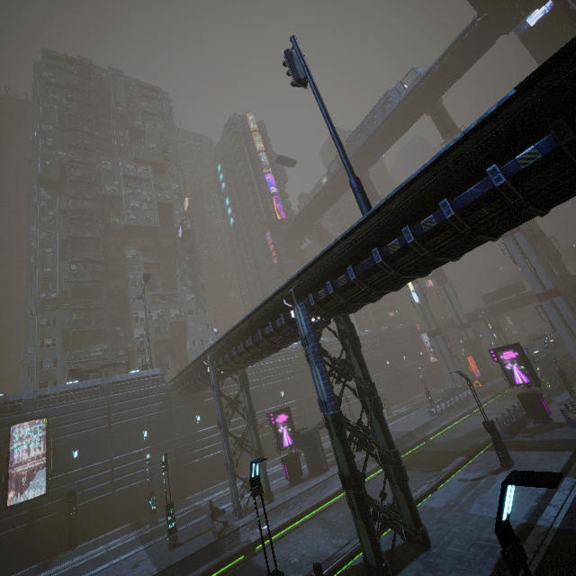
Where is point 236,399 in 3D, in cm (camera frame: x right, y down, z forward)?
(-428, 919, 2381)

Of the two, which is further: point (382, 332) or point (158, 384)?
point (382, 332)

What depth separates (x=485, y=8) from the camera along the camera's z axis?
109 feet

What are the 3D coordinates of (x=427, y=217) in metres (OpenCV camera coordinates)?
(4.27, -2.17, 8.84)

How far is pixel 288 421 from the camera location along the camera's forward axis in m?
26.4

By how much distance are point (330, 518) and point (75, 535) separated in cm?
2279

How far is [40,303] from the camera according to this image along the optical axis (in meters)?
42.5

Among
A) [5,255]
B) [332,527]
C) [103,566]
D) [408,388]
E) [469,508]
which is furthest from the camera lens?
[5,255]

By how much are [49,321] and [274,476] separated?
38.8m

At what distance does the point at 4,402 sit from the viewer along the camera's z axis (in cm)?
2655

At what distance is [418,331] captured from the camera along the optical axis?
64.8m

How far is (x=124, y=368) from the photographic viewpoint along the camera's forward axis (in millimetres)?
44656

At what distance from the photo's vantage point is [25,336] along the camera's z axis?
139 feet

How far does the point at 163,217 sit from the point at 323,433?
165ft

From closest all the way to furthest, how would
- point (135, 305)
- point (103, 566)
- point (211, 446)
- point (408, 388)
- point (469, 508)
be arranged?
point (469, 508) → point (103, 566) → point (211, 446) → point (135, 305) → point (408, 388)

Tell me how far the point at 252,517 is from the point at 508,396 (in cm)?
3731

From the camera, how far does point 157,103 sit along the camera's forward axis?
7219cm

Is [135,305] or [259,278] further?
[259,278]

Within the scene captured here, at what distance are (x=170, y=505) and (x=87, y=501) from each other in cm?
1328

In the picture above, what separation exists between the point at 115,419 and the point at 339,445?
27766 millimetres

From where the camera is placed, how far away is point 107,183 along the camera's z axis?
52.9m

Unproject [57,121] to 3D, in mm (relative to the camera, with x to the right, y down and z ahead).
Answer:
(-44487, -32173, 55500)

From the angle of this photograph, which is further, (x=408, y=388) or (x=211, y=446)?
(x=408, y=388)
